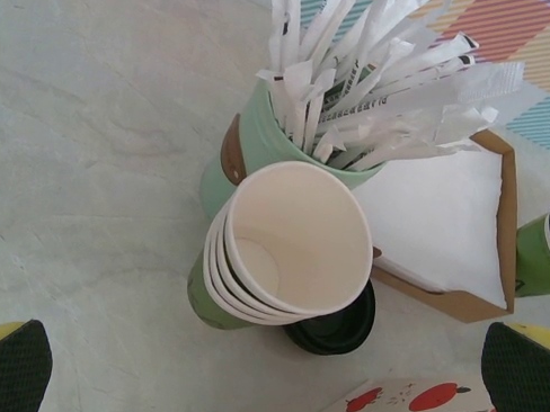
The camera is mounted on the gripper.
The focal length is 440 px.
(1) If the hand keeps moving straight where it points, how far until the fingertips are level with the napkin box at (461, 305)?
(A) 38.1 inches
(B) 19.8 inches
(C) 73.5 inches
(D) 10.3 inches
Solution: D
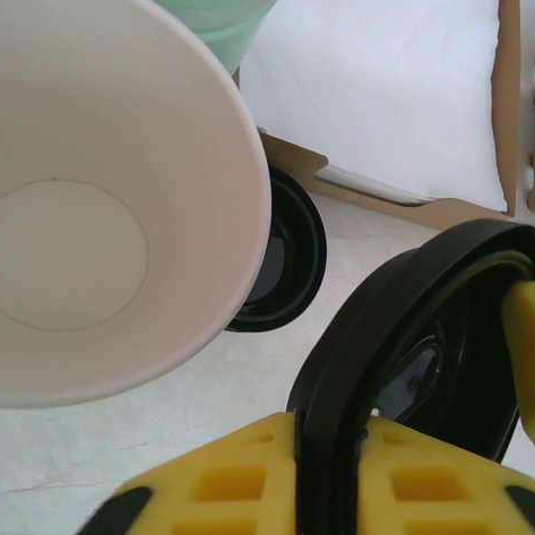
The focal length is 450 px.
(2) If the hand keeps moving straight where it points, how far until the fingertips are level with the lid at (291, 275)?
(A) 2.0 inches
(B) 6.3 inches
(C) 2.9 inches
(D) 4.3 inches
Solution: B
